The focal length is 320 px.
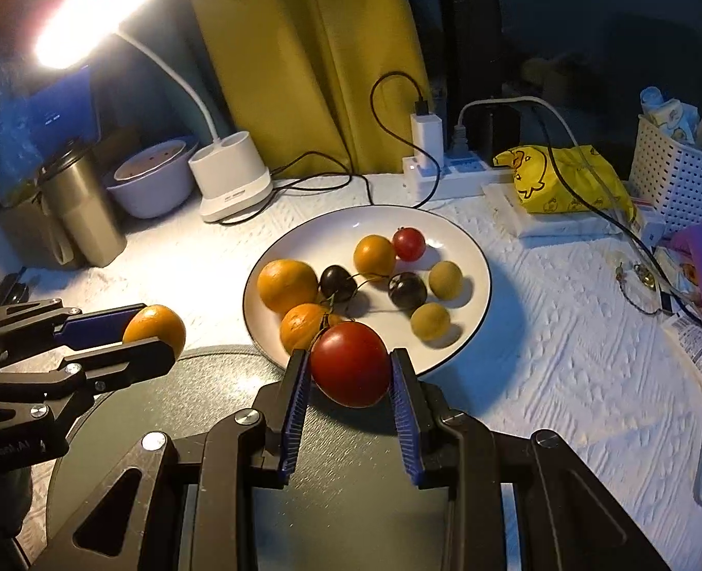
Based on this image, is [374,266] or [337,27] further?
[337,27]

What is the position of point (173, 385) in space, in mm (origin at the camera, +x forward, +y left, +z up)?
(204, 133, -77)

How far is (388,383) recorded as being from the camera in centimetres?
11.5

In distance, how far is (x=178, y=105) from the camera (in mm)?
330

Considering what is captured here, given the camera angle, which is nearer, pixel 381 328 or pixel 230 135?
pixel 381 328

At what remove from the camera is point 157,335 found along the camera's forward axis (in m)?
0.127

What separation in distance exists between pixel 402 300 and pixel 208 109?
0.347m

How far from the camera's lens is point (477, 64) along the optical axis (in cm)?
30.8

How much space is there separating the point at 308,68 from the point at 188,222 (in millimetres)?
249

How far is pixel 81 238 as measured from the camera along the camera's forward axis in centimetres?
29.7

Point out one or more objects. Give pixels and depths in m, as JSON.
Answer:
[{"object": "white plate", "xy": [471, 257], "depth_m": 0.226}]

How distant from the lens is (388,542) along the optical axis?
12.0 cm

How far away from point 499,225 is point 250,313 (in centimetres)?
23.9

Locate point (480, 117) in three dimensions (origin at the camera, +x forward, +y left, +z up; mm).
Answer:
(296, -145, 185)

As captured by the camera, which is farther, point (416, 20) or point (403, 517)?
point (416, 20)

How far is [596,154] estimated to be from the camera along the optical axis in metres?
0.244

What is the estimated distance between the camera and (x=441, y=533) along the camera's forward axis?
0.391ft

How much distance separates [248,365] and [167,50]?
1.220ft
